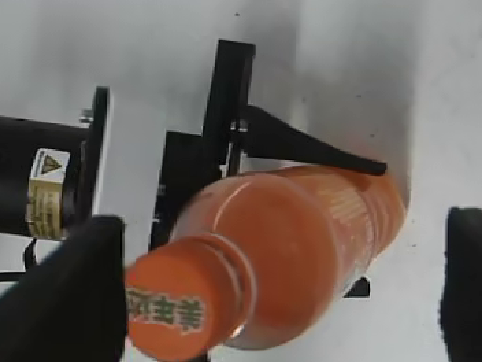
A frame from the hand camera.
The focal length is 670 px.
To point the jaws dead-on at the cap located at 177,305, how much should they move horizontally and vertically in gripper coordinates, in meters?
0.026m to the left, then 0.036m down
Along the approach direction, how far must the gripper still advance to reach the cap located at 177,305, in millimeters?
34mm
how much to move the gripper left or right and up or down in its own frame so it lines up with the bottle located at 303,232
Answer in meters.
0.007m to the right, then 0.044m down
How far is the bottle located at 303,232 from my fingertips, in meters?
0.089m
